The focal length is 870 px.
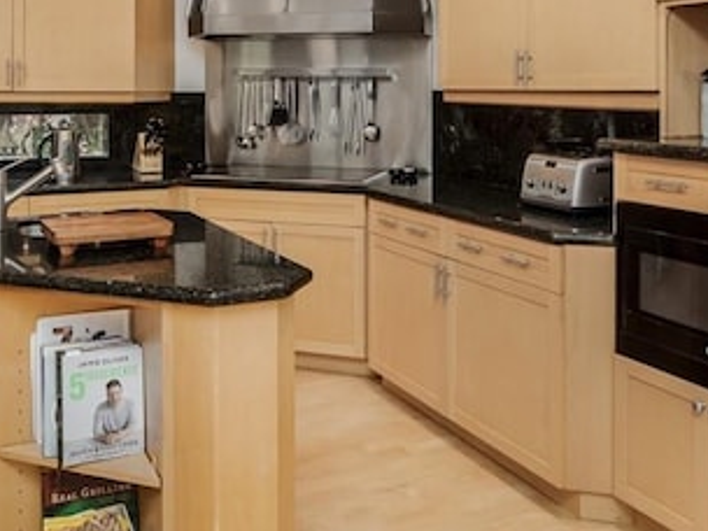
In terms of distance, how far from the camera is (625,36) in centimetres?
292

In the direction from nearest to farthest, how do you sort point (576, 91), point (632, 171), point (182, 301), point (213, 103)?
point (182, 301) → point (632, 171) → point (576, 91) → point (213, 103)

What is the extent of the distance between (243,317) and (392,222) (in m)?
1.95

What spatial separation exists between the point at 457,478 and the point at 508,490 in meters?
0.19

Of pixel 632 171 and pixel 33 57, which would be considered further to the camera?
pixel 33 57

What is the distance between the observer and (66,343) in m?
2.08

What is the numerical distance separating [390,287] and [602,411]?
4.16 feet

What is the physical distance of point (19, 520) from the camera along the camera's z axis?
2217mm

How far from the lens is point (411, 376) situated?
372cm

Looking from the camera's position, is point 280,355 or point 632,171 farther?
point 632,171

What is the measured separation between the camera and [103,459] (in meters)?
2.05

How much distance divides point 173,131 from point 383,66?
48.7 inches

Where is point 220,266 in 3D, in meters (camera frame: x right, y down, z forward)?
(-0.32, 0.00, 2.08)

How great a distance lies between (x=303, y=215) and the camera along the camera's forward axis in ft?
13.5

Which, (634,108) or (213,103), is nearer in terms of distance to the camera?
(634,108)

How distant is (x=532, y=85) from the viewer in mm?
3349

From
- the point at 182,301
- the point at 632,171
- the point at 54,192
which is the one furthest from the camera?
the point at 54,192

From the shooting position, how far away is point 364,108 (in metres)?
4.62

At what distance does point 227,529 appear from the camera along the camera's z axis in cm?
195

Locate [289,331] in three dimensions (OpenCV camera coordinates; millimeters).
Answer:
(-146, 147, 2012)

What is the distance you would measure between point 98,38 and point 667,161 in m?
2.92

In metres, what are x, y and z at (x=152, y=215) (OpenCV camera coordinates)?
(-0.59, -0.15, 2.54)

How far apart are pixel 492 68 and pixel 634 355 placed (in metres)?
1.42
